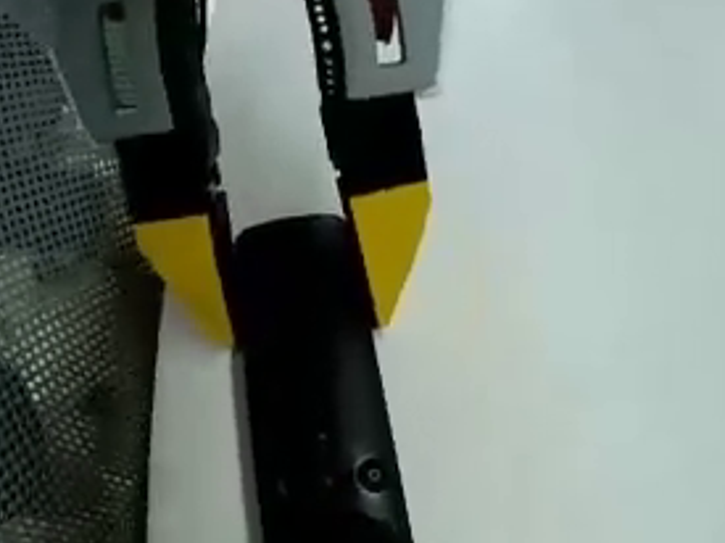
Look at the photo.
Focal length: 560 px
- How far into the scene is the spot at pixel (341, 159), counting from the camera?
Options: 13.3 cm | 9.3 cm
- 13.3 cm
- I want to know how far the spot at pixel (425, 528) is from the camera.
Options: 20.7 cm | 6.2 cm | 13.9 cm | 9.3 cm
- 13.9 cm
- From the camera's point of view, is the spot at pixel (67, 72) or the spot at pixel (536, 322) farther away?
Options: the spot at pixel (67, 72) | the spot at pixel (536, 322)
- the spot at pixel (536, 322)
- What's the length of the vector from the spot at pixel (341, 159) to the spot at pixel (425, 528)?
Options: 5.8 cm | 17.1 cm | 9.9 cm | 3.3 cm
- 9.9 cm
